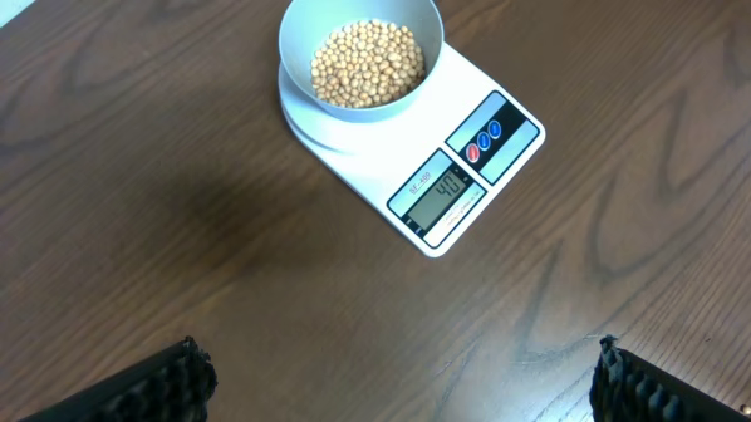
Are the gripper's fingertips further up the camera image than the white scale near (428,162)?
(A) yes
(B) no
B
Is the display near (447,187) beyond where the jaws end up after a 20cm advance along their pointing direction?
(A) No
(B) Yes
B
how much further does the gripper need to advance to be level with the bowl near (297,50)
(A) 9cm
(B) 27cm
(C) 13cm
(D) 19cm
B
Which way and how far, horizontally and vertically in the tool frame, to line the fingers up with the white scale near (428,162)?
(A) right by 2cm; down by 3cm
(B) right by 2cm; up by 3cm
A
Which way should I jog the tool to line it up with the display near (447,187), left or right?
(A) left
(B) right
B
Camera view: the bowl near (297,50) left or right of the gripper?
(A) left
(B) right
A
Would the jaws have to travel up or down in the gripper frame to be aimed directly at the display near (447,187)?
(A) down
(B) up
A
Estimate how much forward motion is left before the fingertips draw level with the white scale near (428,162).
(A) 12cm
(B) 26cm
B
